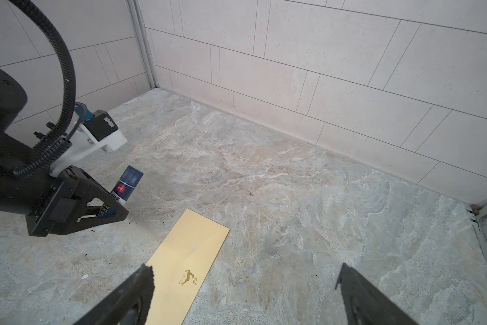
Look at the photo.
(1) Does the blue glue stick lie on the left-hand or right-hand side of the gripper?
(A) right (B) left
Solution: (B) left
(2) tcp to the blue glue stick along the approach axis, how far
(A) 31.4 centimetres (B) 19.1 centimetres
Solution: (B) 19.1 centimetres
